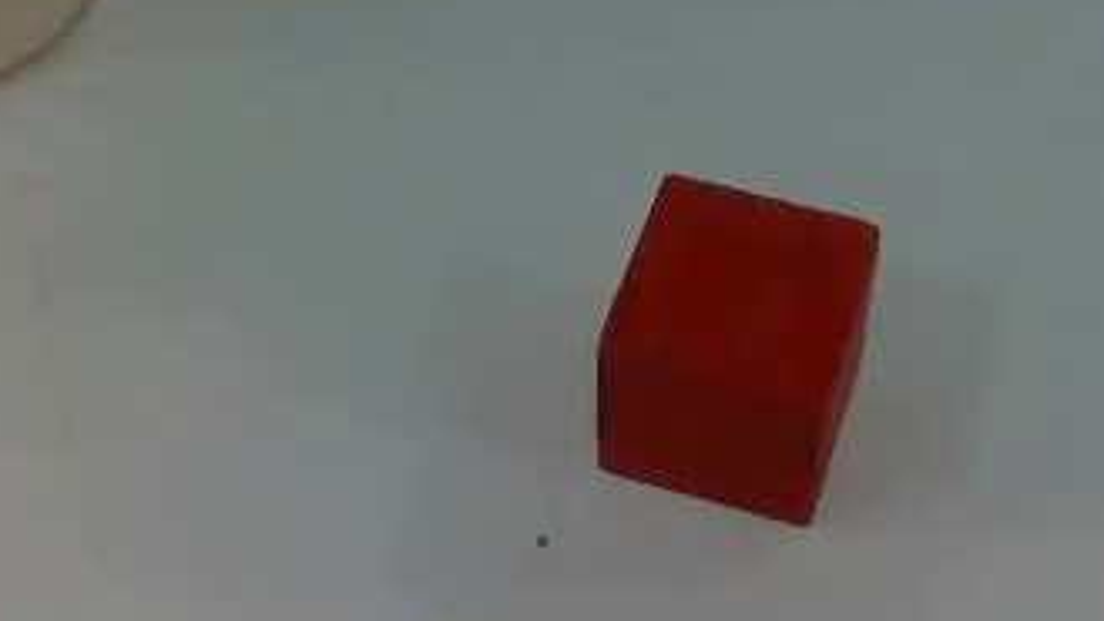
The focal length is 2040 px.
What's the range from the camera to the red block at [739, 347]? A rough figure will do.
around 41 cm
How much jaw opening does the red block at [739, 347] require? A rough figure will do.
around 5 cm
